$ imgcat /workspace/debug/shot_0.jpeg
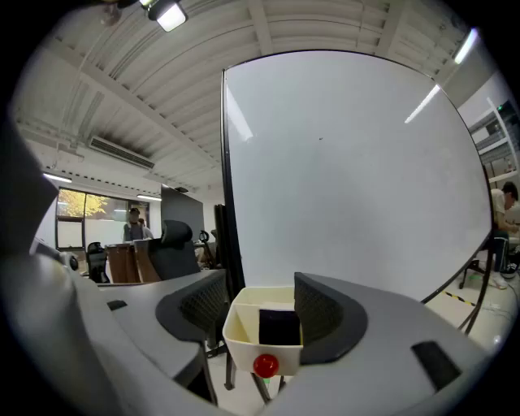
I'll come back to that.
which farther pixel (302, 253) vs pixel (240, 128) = Pixel (240, 128).
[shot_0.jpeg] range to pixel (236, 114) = 0.269 m.
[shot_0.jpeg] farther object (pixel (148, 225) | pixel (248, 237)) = Pixel (148, 225).
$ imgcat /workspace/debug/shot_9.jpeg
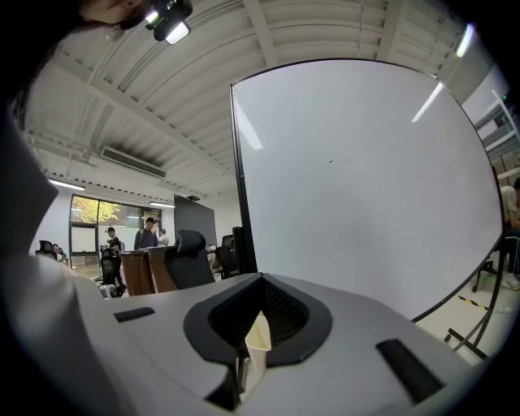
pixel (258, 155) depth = 0.280 m.
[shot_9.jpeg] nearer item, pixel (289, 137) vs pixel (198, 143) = Pixel (289, 137).
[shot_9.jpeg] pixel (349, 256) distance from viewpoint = 0.195 m.
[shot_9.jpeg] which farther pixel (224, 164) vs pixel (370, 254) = Pixel (224, 164).
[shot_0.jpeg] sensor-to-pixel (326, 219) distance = 0.199 m.
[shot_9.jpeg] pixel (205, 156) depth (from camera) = 2.325 m.
